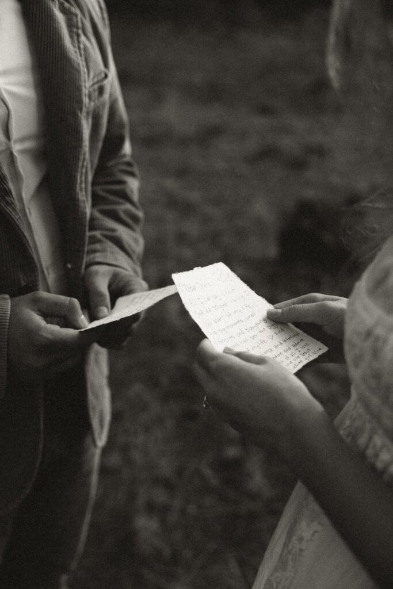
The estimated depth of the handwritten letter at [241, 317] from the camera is 851 mm.
